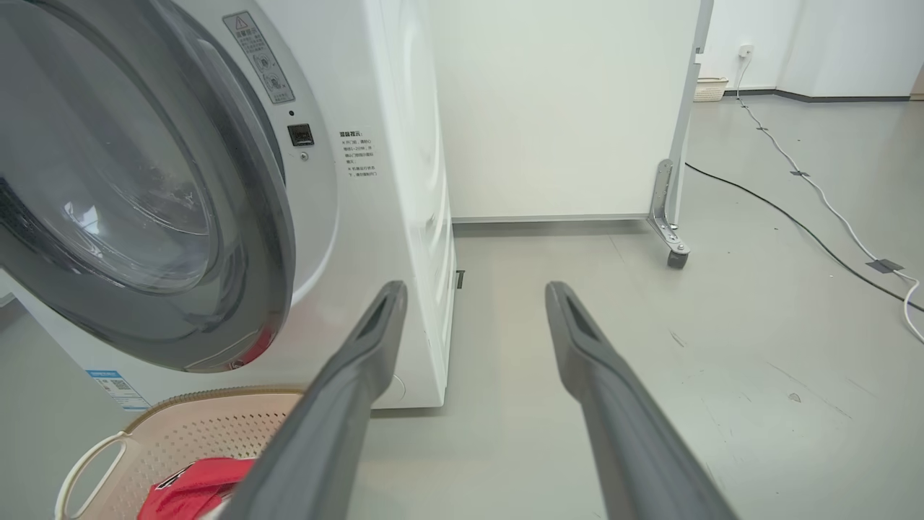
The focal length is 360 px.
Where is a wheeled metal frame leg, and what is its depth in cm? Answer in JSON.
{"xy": [659, 222], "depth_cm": 95.8}
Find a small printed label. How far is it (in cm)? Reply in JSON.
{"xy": [357, 146], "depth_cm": 33.4}
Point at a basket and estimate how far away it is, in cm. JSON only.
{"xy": [219, 423], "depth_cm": 49.6}
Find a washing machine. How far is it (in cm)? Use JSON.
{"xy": [226, 197], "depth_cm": 27.1}
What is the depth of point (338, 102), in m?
0.312
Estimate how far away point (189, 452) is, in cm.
49.6
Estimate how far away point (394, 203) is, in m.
0.366
